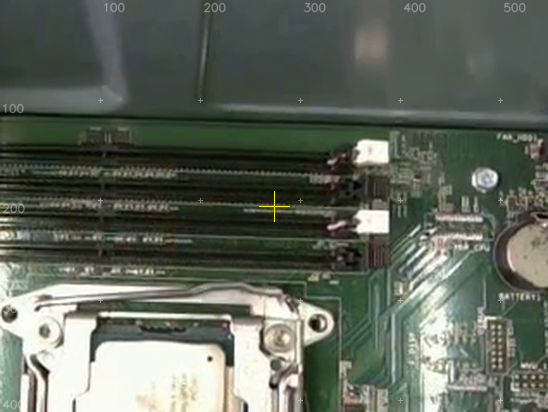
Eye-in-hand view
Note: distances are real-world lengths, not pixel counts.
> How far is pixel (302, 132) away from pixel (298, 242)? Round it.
Around 3 cm
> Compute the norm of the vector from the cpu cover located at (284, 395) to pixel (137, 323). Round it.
Around 5 cm
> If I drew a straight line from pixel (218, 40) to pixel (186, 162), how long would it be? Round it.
Around 5 cm
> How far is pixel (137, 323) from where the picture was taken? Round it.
Around 20 cm
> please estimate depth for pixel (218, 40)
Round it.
Around 17 cm
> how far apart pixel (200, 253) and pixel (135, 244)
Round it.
Around 2 cm
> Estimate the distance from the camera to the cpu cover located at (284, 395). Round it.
Around 20 cm
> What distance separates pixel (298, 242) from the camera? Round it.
Around 21 cm
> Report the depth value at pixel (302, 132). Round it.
Around 22 cm
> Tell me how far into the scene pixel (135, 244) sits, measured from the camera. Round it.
Around 21 cm
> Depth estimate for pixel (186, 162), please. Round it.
Around 21 cm
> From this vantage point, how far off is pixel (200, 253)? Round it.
Around 21 cm
